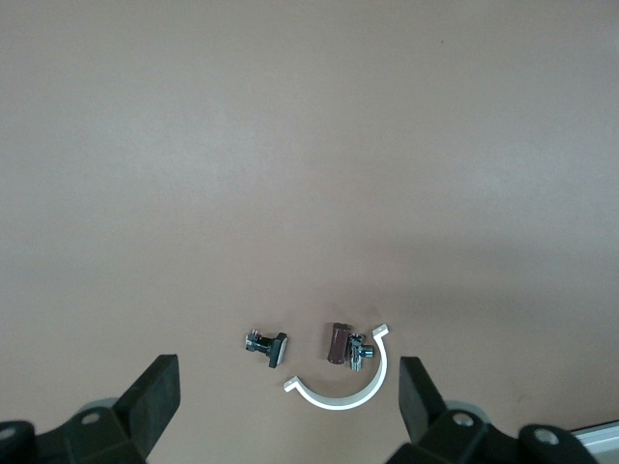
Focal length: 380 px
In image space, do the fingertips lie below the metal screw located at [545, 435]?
No.
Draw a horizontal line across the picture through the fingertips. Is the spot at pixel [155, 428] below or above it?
In the picture, the spot at pixel [155, 428] is below the fingertips.
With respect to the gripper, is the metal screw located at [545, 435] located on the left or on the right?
The metal screw located at [545, 435] lies to the gripper's right.
